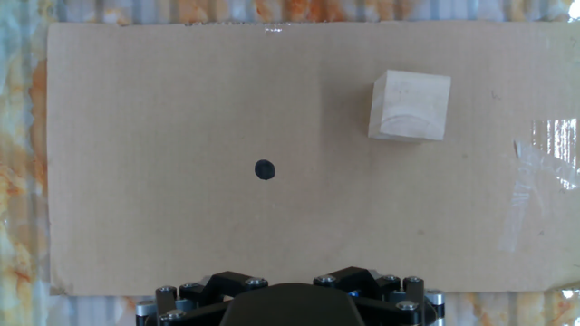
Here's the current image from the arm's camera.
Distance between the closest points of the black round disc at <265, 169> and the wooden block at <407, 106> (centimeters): 10
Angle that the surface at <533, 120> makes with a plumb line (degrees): 90
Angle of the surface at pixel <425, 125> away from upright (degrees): 89
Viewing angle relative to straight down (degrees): 0
